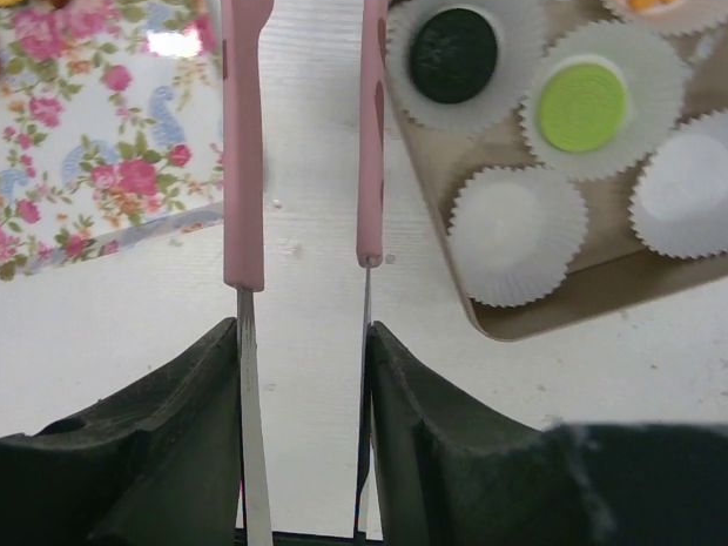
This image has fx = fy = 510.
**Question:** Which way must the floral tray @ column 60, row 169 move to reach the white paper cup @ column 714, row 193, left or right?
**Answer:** right

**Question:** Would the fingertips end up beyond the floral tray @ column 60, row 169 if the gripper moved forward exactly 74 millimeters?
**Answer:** No

